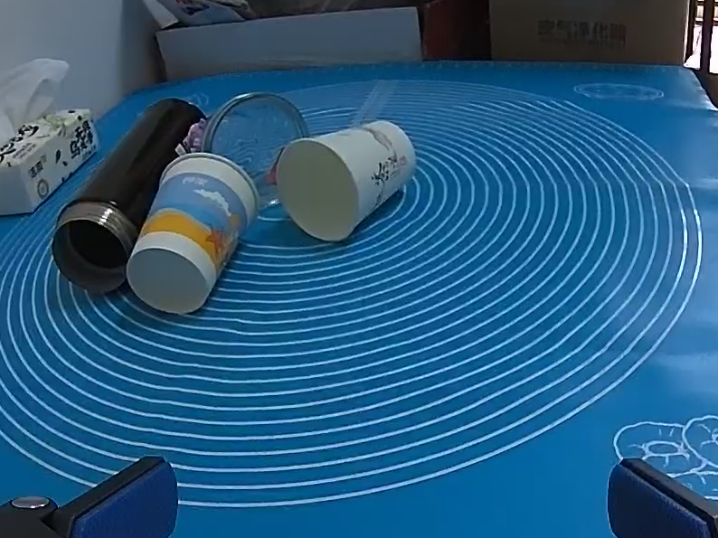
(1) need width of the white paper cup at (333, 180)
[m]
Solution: 0.060 meters.
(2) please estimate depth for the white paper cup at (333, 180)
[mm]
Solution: 419 millimeters.
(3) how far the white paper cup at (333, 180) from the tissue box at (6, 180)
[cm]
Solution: 33.0 centimeters.
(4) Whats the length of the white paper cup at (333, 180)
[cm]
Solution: 9.6 centimeters.
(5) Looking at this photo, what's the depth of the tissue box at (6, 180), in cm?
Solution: 52.0 centimeters.
